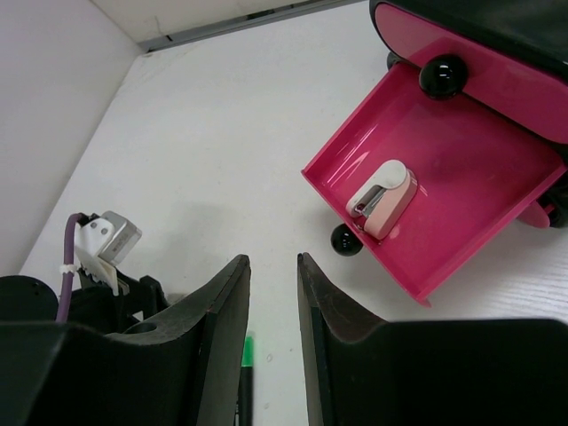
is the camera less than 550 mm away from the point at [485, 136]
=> Yes.
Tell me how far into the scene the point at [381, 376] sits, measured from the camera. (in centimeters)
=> Around 3.4 cm.
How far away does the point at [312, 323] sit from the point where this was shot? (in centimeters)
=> Around 7.9 cm.
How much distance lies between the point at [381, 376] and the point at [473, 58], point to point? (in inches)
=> Around 9.1 in.
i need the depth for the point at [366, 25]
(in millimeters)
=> Around 510 mm.
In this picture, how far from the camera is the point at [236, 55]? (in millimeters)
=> Around 646 mm.
